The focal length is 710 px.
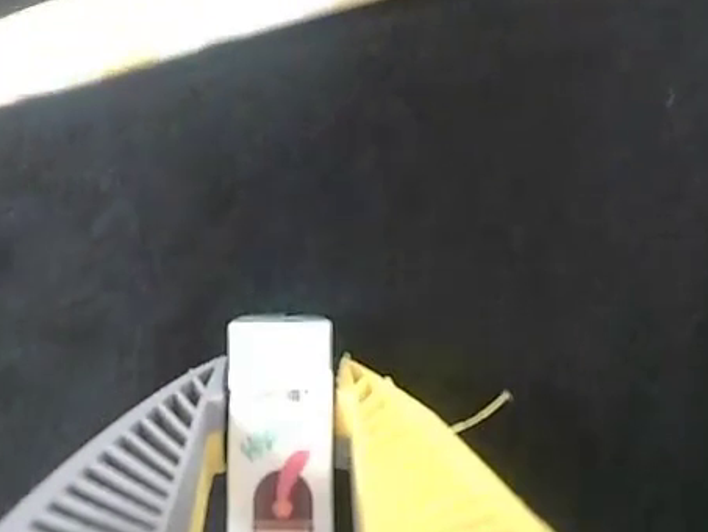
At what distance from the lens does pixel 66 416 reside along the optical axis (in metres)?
0.197

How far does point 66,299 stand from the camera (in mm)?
195

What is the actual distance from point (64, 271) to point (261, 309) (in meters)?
0.057

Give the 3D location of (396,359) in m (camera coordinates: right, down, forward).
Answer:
(0.011, 0.026, 0.199)

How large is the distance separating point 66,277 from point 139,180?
34 mm

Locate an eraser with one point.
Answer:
(280, 481)

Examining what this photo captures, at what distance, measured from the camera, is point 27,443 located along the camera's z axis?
7.76 inches

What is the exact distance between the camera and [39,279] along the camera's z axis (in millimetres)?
194

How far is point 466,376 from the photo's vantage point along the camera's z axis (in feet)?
0.653

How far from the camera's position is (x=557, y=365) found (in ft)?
0.654

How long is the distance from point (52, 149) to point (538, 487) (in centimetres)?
16.3

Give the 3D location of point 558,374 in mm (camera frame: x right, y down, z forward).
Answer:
(55, 29, 199)

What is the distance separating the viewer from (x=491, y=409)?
0.654ft

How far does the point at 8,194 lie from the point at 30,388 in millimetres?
55

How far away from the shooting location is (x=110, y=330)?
196mm
